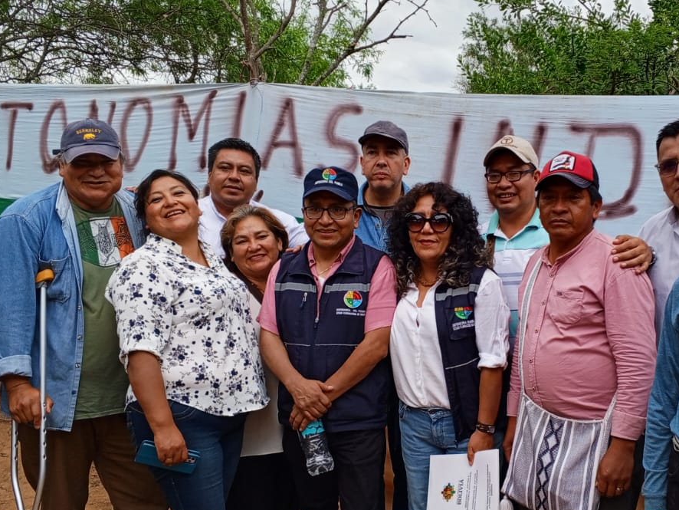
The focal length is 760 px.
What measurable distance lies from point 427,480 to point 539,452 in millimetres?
597

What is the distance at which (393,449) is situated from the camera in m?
3.53

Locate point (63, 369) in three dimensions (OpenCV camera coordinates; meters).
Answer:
(-1.13, 0.48, 3.33)

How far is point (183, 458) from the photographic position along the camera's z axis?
2987 millimetres

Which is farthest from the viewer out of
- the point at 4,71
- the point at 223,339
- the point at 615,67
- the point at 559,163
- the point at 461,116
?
the point at 4,71

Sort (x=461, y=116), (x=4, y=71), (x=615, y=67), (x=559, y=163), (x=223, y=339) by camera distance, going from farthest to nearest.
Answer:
(x=4, y=71) → (x=615, y=67) → (x=461, y=116) → (x=223, y=339) → (x=559, y=163)

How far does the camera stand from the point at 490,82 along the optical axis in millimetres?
8787

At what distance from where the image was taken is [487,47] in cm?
914

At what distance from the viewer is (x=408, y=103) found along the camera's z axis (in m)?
4.98

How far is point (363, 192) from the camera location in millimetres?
4037

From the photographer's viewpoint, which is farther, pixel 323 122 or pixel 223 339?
pixel 323 122

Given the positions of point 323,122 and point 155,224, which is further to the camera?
point 323,122

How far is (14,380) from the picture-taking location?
3228mm

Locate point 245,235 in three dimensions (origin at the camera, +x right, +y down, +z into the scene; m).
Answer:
(-0.41, -0.09, 3.55)

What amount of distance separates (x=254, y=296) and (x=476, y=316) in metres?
1.11

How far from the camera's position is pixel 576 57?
6.52 m

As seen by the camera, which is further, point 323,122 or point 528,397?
point 323,122

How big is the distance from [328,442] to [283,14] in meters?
8.13

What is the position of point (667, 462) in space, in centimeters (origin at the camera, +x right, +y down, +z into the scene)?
(104, 66, 227)

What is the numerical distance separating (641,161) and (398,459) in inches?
89.5

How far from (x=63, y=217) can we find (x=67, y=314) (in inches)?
16.4

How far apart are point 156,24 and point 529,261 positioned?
348 inches

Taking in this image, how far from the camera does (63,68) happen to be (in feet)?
36.2
